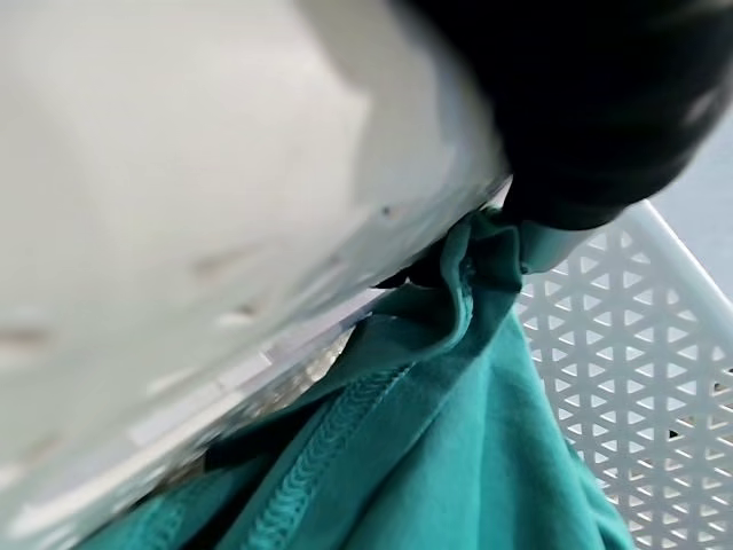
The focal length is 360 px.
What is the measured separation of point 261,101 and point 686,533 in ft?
0.99

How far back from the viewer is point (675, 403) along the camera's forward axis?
198 mm

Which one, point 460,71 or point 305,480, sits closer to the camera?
point 460,71

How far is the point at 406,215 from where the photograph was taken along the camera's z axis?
0.07m

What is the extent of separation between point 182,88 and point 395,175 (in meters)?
0.03

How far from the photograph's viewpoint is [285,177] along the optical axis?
5.2 centimetres

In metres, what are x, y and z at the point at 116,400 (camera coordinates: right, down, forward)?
(-0.044, 0.018, 0.061)

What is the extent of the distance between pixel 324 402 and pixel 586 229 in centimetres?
7.1

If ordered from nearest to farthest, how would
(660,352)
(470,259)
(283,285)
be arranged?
1. (283,285)
2. (470,259)
3. (660,352)

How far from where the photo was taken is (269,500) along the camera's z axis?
7.4 cm

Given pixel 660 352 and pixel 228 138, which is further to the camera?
pixel 660 352

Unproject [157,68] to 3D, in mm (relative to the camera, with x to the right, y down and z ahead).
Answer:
(-25, -26, 41)

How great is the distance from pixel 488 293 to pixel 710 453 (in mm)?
206

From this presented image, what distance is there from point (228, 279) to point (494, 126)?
0.05m

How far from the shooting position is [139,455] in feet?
0.23

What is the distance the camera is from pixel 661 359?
19.6 centimetres

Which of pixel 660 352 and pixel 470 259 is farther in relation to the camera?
pixel 660 352

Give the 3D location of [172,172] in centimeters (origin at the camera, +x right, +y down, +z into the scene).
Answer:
(-2.5, -1.5, 4.4)

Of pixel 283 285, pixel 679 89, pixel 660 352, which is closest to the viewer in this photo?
pixel 679 89

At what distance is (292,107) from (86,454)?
70mm

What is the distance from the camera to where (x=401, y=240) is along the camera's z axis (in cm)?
7.8

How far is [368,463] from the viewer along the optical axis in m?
0.08

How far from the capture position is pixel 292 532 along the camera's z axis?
7.2cm
